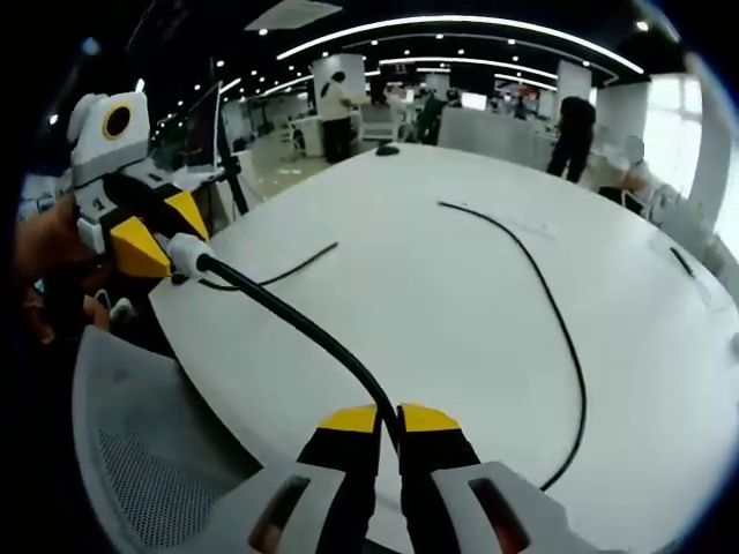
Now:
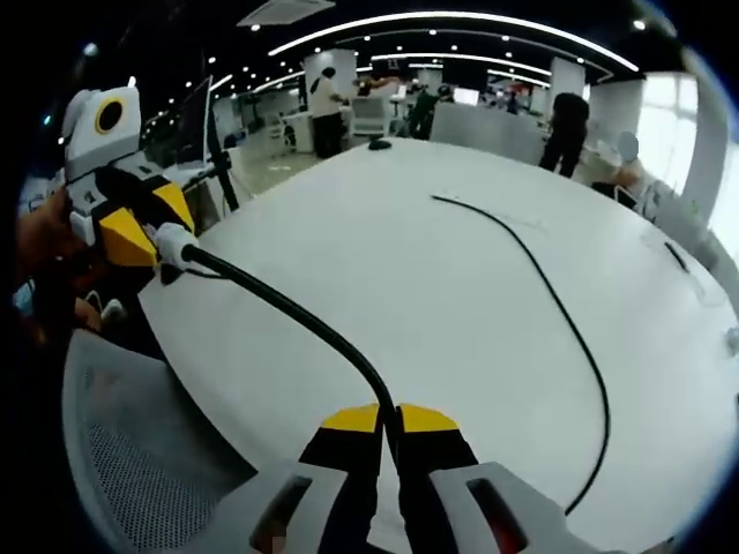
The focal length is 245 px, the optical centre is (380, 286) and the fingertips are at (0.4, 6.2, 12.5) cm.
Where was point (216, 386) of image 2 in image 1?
[224, 384]
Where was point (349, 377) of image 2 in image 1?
[350, 378]
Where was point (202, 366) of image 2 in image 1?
[211, 366]
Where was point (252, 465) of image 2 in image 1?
[257, 460]
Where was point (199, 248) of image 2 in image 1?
[214, 258]
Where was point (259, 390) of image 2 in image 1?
[265, 389]
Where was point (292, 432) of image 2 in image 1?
[296, 429]
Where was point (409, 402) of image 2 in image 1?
[410, 402]
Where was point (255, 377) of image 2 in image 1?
[262, 377]
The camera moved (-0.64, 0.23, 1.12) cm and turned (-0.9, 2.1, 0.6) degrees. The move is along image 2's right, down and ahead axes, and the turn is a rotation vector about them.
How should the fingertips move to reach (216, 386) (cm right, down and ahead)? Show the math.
Same point in image 1: (224, 384)
Lens distortion: too large to triangulate
Estimated depth ≈ 22.3 cm
Right of the camera ≈ -19.3 cm
Down from the camera ≈ 11.7 cm
From the fingertips = (right, down, depth) − fingertips = (-19.3, 11.7, 22.3) − (0.4, 6.2, 12.5) = (-19.7, 5.5, 9.8) cm
Between the fingers? no
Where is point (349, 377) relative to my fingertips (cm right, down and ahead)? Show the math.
Same point in image 1: (350, 378)
Lens distortion: small
With the camera's turn undone = (350, 378) rotated by (0.9, -2.1, -0.6) degrees = (342, 374)
Parallax in x = 342 − 349 = -7 px, too small to triangulate
Estimated depth ≈ 23.7 cm
Right of the camera ≈ -3.2 cm
Down from the camera ≈ 9.4 cm
From the fingertips = (right, down, depth) − fingertips = (-3.2, 9.4, 23.7) − (0.4, 6.2, 12.5) = (-3.6, 3.2, 11.2) cm
Between the fingers? no
